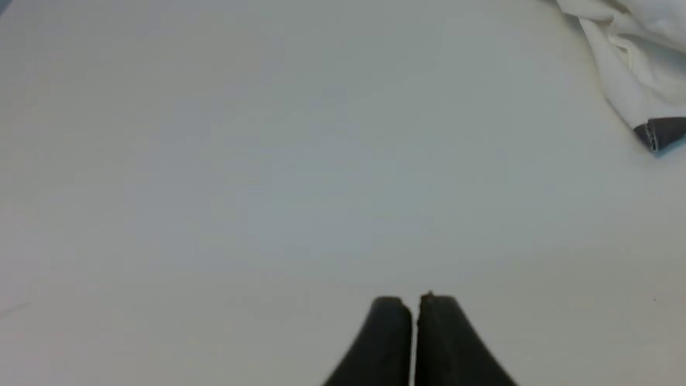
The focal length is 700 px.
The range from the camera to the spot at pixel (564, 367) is 249 mm.
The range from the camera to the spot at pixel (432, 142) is 346 mm.
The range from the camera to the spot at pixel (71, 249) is 324 mm.
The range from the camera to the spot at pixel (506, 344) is 259 mm.
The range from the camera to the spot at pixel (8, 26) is 481 mm.
